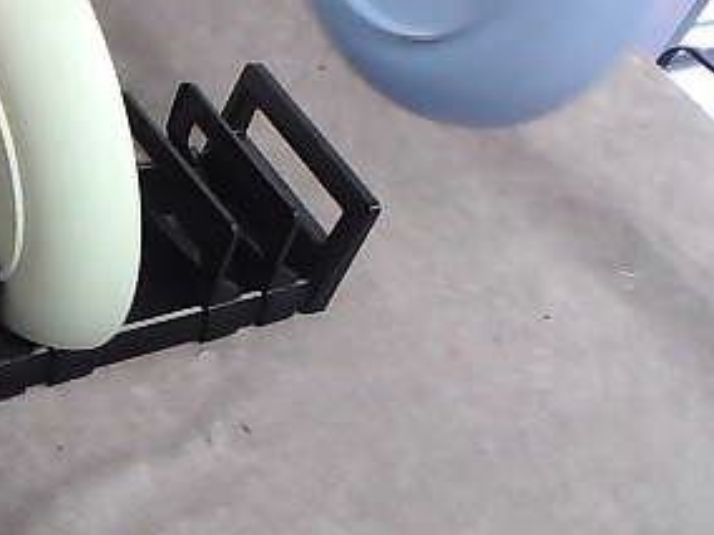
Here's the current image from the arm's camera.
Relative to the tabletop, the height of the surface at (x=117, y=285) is 0.109 meters.
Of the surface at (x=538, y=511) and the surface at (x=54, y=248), the surface at (x=538, y=511) is lower.
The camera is 0.408 meters above the tabletop.
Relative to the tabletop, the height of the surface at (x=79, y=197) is 0.145 meters.
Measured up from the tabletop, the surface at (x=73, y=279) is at 0.105 meters.
